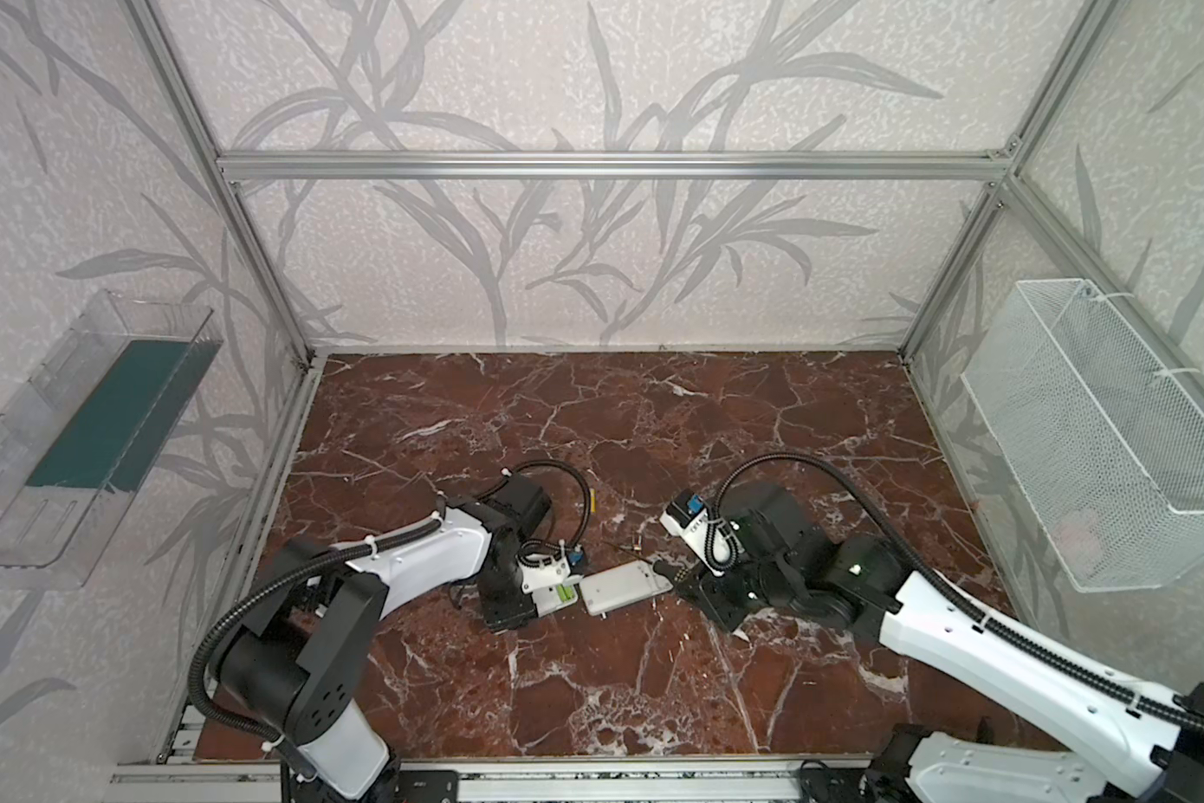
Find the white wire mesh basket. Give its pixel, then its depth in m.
(1123, 475), 0.651 m
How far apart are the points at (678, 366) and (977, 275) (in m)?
0.534
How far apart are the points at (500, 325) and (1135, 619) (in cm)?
105.1
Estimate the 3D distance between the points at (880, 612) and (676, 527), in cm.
23.8
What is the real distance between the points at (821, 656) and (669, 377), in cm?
54.8
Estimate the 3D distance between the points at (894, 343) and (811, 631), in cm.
67.3
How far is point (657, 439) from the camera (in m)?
1.118
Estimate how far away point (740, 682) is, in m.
0.854
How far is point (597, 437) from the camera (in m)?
1.120
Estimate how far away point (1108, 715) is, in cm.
42.9
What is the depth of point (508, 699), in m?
0.841
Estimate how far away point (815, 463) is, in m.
0.650
